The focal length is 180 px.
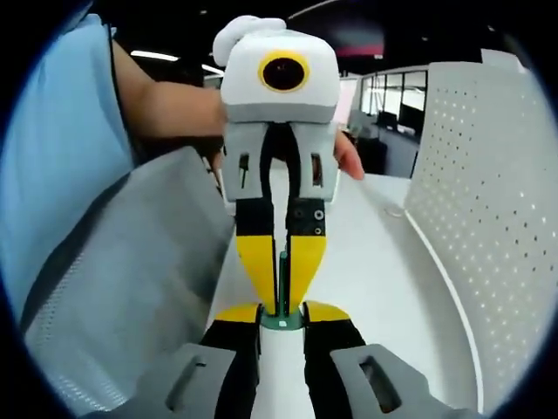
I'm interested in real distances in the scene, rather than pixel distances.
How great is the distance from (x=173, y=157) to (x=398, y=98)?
524.6cm

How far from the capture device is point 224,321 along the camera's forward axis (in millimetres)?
76

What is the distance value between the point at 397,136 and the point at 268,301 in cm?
241.7

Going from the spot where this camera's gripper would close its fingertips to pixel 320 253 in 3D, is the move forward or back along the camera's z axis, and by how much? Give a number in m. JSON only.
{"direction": "back", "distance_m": 0.025}

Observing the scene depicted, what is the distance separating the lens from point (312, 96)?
3.25 inches

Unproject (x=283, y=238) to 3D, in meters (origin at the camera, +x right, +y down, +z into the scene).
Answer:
(0.003, 0.040, 0.322)

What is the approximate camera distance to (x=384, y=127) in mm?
2066

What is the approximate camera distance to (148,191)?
0.664 feet

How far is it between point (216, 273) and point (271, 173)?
14.53 inches

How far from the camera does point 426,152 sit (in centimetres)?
28.4

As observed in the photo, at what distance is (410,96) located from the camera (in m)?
2.96

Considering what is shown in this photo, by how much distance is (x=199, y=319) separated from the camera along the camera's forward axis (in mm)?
202

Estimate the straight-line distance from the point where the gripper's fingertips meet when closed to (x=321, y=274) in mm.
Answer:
142

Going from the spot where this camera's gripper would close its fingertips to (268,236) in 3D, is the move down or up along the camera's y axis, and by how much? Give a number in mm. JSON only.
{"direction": "up", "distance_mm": 43}

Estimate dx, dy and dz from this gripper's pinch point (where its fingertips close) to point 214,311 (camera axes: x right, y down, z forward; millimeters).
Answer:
(-98, 68, 78)

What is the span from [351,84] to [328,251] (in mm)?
702

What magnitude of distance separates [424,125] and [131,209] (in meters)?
0.54

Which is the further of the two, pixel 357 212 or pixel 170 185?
pixel 357 212

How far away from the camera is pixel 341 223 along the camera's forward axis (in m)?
0.36

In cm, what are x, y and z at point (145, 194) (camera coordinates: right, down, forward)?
(-18.3, -2.9, 19.7)

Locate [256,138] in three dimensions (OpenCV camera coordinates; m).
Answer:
(-0.016, -0.048, 0.107)

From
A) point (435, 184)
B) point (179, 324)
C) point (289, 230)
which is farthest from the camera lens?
point (435, 184)

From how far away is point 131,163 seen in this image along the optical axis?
189 millimetres

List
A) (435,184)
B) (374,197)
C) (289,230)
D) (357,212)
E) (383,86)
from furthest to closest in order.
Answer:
1. (383,86)
2. (374,197)
3. (357,212)
4. (435,184)
5. (289,230)

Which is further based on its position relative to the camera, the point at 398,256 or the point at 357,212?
the point at 357,212

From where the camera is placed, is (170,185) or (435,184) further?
(435,184)

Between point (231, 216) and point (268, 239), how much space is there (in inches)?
10.62
